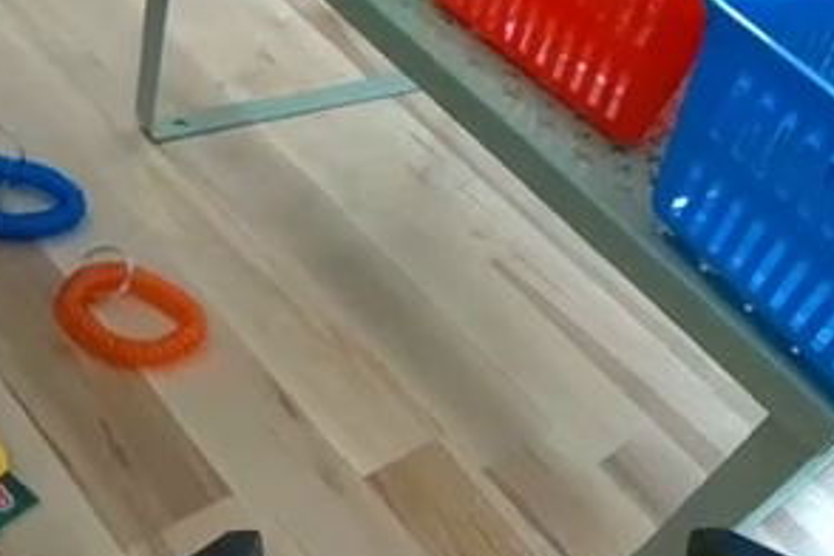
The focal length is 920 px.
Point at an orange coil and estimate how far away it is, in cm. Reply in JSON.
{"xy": [95, 282], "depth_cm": 36.0}
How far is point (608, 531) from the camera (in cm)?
36.3
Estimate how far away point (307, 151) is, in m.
0.464
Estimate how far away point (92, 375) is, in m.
0.340
